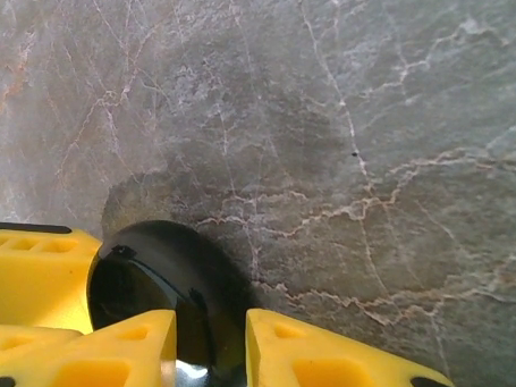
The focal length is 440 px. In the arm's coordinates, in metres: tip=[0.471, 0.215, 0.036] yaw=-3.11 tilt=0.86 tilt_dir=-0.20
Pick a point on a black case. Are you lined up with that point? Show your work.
Black case: pixel (155, 269)
Where the gripper would land if lowered straight down: (212, 328)
Error right in the picture ≈ -0.013 m
Error up in the picture ≈ 0.010 m
Picture right, in the arm's axes = (cos(yaw), sin(yaw)) = (cos(-3.11), sin(-3.11)) = (-1.000, -0.032)
Picture up, in the arm's axes = (-sin(yaw), cos(yaw)) = (0.032, -1.000)
Move = error right · picture right + error up · picture up = -0.013 · (-1.000, -0.032) + 0.010 · (0.032, -1.000) = (0.013, -0.010) m
New position = tip + move = (0.471, 0.215) + (0.013, -0.010) = (0.484, 0.205) m
Length of the move = √(0.013² + (-0.010)²) = 0.016 m
Lined up (within 0.02 m)? 0.016 < 0.02, so yes
